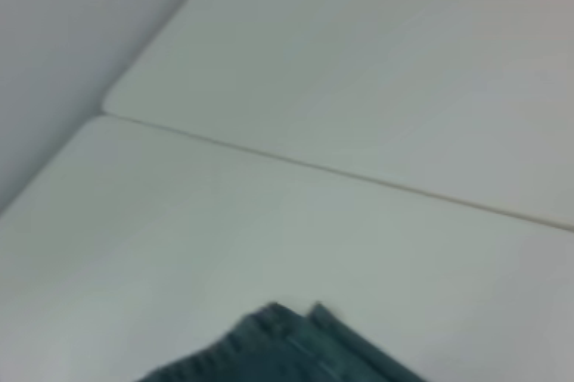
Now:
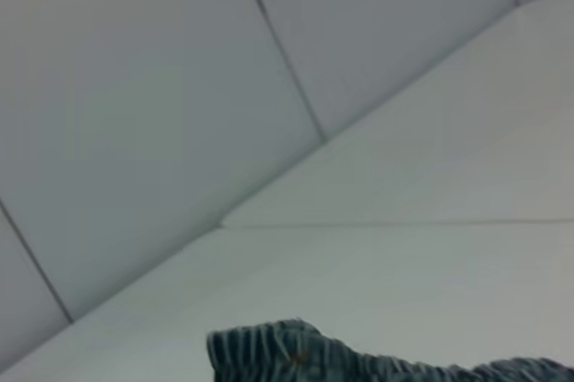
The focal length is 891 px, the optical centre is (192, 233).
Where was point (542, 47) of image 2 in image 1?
out of view
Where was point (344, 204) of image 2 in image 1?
[231, 105]
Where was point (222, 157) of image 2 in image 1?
[92, 29]
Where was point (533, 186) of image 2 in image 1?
[420, 129]
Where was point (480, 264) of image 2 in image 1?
[373, 254]
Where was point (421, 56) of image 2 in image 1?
out of view
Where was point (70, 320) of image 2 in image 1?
out of view
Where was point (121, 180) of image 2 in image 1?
out of view
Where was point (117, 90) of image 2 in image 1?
out of view
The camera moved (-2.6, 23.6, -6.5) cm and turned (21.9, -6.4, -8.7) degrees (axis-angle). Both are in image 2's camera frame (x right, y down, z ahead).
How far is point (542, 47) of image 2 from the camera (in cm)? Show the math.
Same point in image 1: out of view, so can't triangulate
Depth by eye ≈ 101.8 cm
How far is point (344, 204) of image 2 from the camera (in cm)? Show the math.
Same point in image 1: (231, 105)
Lens distortion: small
Without the rotation = (231, 105) rotated by (-21.9, 6.4, 8.7) degrees = (327, 466)
Shift in y = 466 - 204 = 262 px
Pixels from centre = 466 - 233 = 233 px
Depth = (focal length × move down - pixels from centre × move ahead) / shift = (891 × 23.6 - 233 × (-6.5)) / 262 = (21027.6 - (-1514.5)) / 262 = 22542.1 / 262 = 86.0 cm
